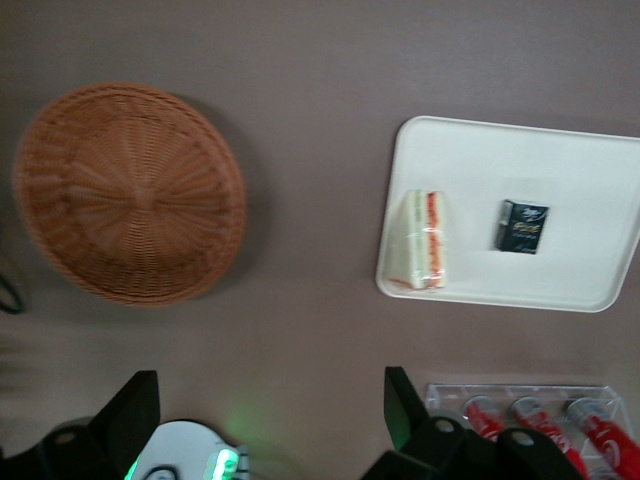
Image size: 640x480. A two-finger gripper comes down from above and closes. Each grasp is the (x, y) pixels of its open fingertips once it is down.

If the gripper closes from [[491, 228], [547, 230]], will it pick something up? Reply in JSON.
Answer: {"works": true}

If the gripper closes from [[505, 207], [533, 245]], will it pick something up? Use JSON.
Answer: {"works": false, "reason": "too_narrow"}

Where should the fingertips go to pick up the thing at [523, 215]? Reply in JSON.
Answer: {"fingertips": [[511, 255], [526, 196]]}

